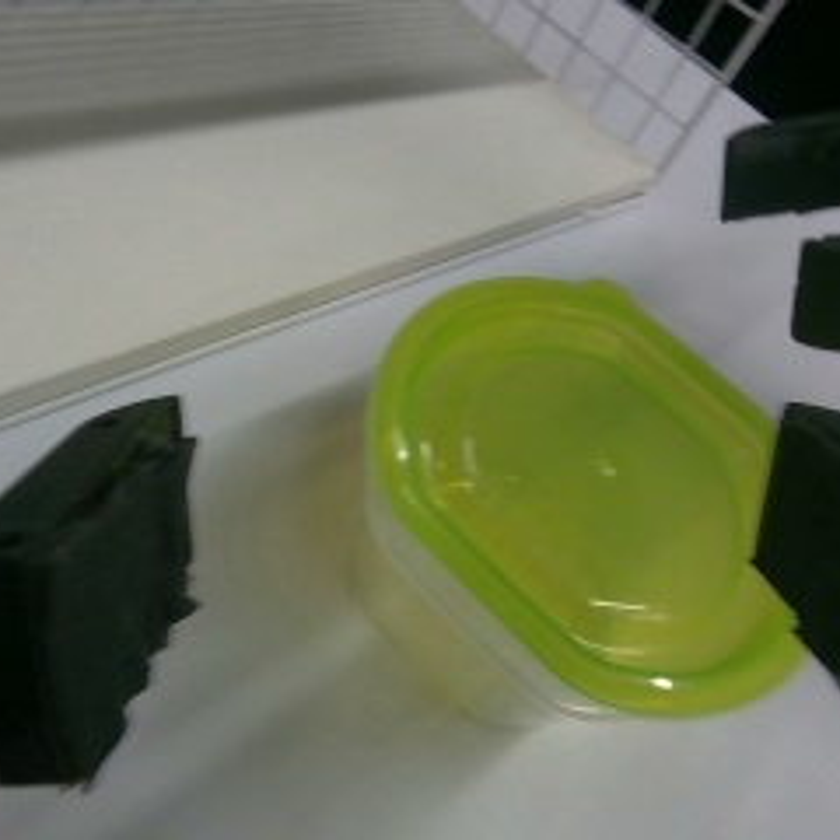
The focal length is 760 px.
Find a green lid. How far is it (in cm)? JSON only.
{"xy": [572, 449], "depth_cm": 16.7}
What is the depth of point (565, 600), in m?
0.14
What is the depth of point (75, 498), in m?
0.07
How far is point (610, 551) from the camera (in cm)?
15.2
